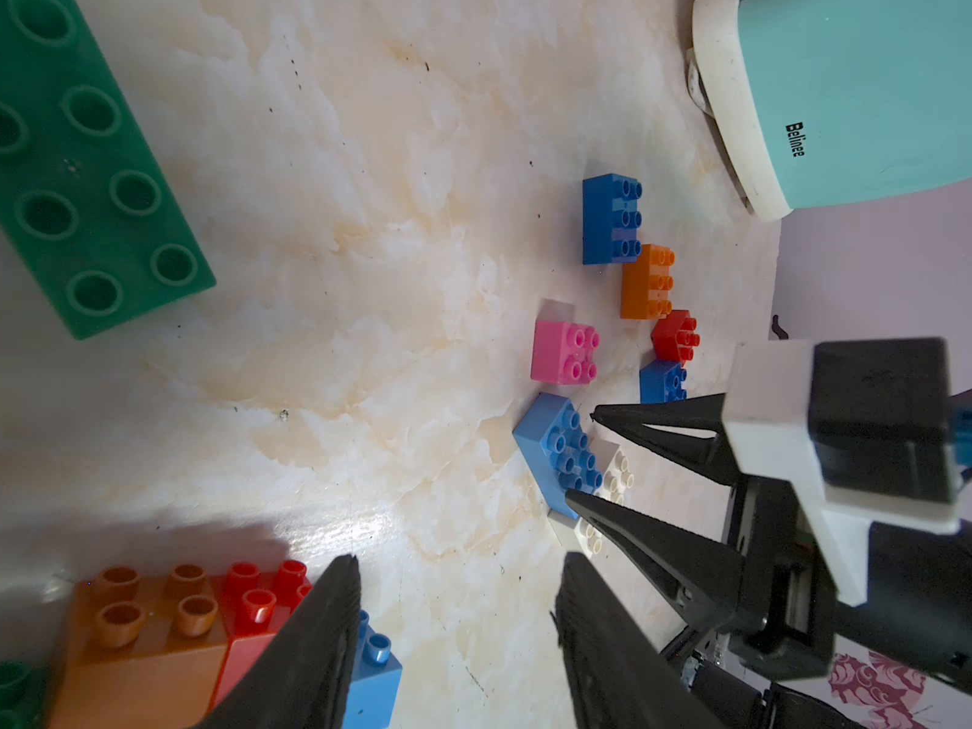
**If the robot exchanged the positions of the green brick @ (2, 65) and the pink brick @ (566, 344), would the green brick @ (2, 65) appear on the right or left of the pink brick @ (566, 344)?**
Right.

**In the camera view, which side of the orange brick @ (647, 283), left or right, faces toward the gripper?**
Left.

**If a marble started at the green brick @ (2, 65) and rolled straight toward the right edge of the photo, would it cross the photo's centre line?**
Yes.

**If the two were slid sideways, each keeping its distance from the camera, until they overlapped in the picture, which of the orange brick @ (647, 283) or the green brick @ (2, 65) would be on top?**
The green brick.

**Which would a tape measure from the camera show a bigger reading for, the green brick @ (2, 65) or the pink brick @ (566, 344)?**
The pink brick.

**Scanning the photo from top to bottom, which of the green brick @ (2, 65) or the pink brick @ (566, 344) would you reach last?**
The pink brick.

